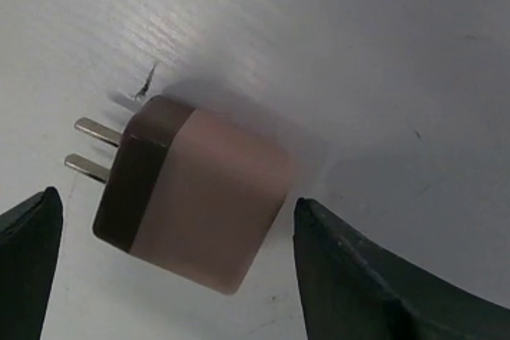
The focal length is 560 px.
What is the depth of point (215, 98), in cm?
16.0
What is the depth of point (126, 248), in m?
0.16
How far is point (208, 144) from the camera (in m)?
0.14
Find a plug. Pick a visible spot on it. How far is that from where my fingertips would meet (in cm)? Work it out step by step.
Where the fingertips would meet: at (176, 208), depth ≈ 14.9 cm
Plug: at (198, 187), depth ≈ 14.3 cm
Forward = object depth - fingertip depth = 14.3 - 14.9 = -0.6 cm
Right of the fingertips ≈ 0.6 cm
Down from the fingertips ≈ -0.6 cm
Total distance = √(forward² + right² + down²) = √((-0.6)² + 0.6² + (-0.6)²) = 1.0 cm
